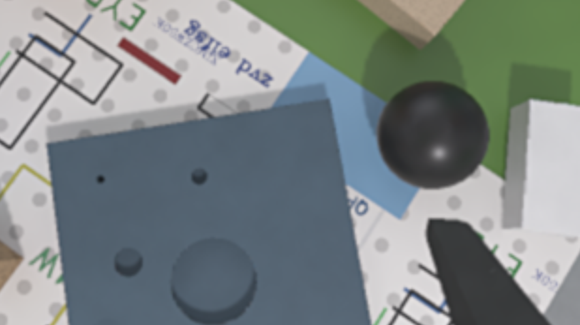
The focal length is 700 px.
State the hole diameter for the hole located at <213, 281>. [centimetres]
5.3 centimetres

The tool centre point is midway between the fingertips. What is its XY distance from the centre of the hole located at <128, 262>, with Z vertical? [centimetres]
5.2 centimetres

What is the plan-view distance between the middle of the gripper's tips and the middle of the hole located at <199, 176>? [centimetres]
3.6 centimetres

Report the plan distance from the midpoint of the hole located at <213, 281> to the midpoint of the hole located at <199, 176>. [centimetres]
6.5 centimetres

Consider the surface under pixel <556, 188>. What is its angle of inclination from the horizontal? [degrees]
0°

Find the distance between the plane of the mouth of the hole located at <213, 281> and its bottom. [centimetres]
1.0 centimetres

